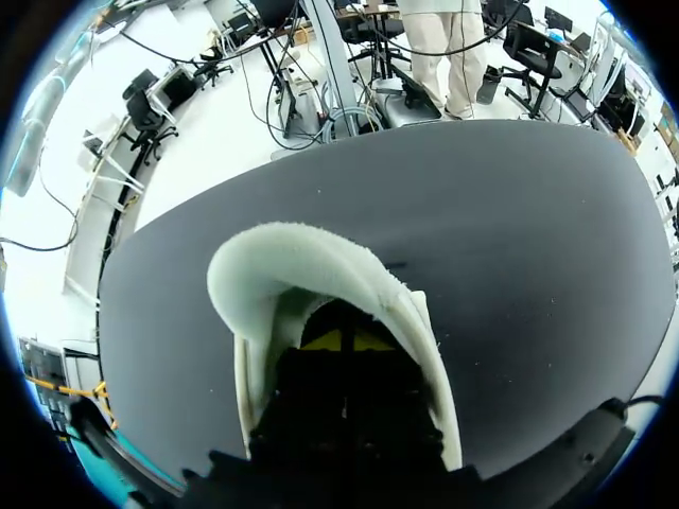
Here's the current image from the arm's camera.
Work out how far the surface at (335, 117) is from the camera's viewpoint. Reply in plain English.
The range from the camera to the surface at (335, 117) is 83.7 centimetres.
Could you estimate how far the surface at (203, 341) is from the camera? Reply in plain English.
The surface at (203, 341) sits 16.0 centimetres from the camera.
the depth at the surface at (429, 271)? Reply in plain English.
The surface at (429, 271) is at a depth of 14.7 centimetres.
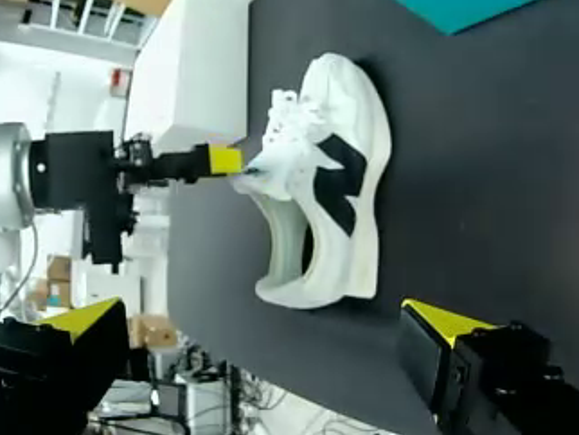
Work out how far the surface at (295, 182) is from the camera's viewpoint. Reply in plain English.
The range from the camera to the surface at (295, 182) is 36.7 centimetres.
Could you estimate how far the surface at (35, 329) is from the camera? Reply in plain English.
The surface at (35, 329) sits 7.4 centimetres from the camera.
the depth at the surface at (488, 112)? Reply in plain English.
The surface at (488, 112) is at a depth of 30.5 centimetres.
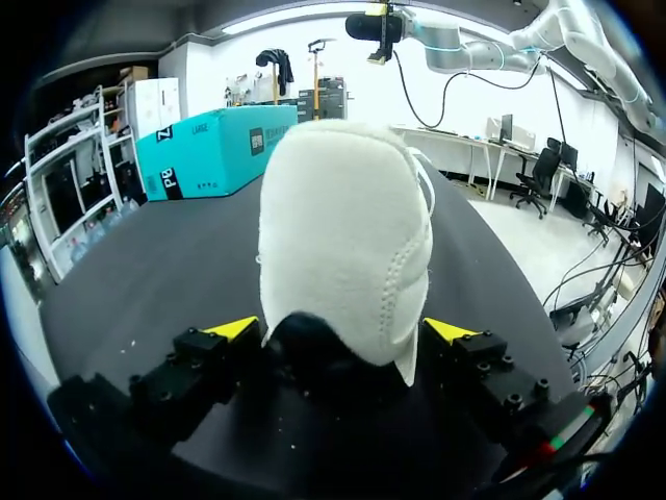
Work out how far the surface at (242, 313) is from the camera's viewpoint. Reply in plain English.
The range from the camera to the surface at (242, 313) is 14.5 centimetres.
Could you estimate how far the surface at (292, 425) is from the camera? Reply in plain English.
The surface at (292, 425) sits 8.2 centimetres from the camera.
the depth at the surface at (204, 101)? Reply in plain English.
The surface at (204, 101) is at a depth of 242.3 centimetres.
